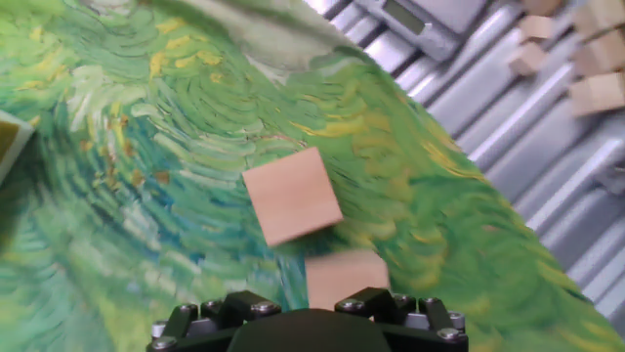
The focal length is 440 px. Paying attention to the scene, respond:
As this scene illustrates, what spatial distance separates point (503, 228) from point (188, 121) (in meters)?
0.297

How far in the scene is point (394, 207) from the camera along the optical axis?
394mm

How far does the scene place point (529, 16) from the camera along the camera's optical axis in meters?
0.409

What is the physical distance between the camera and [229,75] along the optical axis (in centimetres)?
39.2

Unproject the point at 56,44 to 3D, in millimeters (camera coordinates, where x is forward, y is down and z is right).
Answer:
(384, -110, -225)

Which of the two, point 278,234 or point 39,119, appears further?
point 39,119

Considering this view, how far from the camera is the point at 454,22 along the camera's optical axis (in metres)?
0.390

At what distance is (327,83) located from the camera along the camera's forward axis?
1.288 ft

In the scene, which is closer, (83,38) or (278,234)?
(278,234)

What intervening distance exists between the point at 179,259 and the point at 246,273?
0.058 meters

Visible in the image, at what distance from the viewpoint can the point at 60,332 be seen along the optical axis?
36.5cm

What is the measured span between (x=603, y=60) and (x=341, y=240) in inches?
11.18

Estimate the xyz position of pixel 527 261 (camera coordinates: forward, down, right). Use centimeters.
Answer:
(39.9, 8.1, 19.1)

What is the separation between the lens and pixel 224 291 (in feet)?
1.239

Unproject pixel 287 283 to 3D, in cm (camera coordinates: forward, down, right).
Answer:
(38.2, 9.6, -2.4)

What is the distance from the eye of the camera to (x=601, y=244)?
0.408 meters

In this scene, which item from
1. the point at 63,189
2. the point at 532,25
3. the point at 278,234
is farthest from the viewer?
the point at 532,25

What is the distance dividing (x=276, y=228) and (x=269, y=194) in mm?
26

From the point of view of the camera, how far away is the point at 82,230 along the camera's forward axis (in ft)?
1.227

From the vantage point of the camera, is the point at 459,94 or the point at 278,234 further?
the point at 459,94

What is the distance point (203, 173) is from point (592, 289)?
0.366m

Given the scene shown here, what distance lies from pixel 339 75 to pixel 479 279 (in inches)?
8.66

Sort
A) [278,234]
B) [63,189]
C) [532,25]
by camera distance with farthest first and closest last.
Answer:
[532,25] → [63,189] → [278,234]
